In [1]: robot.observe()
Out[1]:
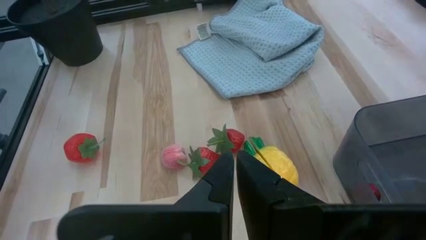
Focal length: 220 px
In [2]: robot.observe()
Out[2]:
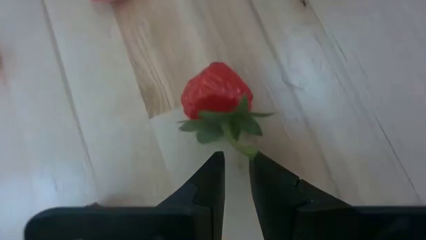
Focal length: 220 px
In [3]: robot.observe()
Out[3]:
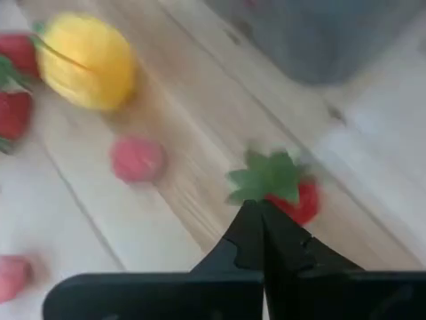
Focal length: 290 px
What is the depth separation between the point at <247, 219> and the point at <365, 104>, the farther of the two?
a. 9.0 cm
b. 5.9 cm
b
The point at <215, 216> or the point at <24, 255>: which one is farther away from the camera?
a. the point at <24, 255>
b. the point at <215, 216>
a
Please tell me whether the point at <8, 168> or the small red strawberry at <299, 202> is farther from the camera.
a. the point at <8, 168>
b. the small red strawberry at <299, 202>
a
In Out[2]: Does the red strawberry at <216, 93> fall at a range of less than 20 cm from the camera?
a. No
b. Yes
b
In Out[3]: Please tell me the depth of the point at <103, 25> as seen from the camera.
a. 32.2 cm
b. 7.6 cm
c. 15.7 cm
c
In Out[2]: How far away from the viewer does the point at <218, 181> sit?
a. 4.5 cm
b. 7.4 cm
b
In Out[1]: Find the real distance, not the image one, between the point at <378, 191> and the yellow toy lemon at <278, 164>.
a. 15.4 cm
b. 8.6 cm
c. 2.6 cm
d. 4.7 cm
b
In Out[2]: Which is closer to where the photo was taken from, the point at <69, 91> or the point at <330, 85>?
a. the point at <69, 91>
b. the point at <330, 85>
b
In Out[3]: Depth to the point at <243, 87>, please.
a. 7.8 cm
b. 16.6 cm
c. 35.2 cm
b
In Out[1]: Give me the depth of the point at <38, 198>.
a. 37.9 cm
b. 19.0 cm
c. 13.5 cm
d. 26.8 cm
d
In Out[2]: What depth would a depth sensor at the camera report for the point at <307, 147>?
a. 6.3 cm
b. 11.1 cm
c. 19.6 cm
b
